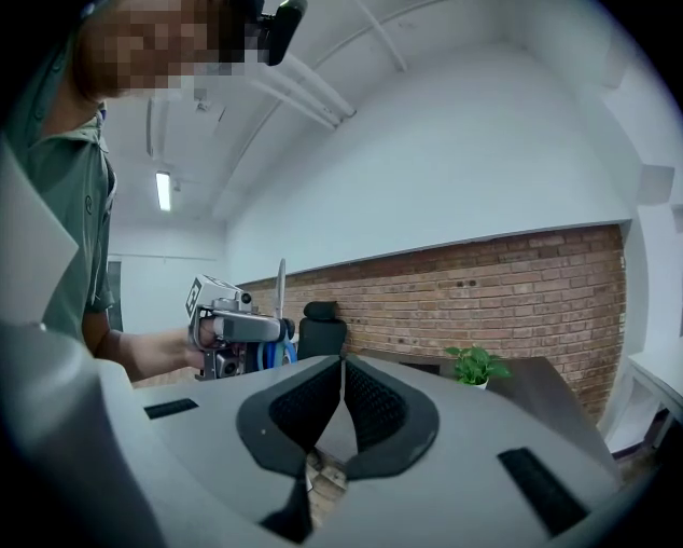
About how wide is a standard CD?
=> A standard CD is about 12 centimetres across.
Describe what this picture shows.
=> A person in a green shirt holds a grey handheld device in a white room with a brick lower wall, a black chair and a potted plant on a dark table.
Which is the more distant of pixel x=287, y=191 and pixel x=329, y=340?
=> pixel x=287, y=191
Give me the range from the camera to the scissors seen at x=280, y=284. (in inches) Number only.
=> 7.4
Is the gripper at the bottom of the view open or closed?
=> The gripper is closed, or very nearly so.
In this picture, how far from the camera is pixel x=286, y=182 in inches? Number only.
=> 65.8
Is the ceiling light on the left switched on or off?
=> Switched on
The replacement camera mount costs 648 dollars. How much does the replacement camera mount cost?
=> 648 dollars
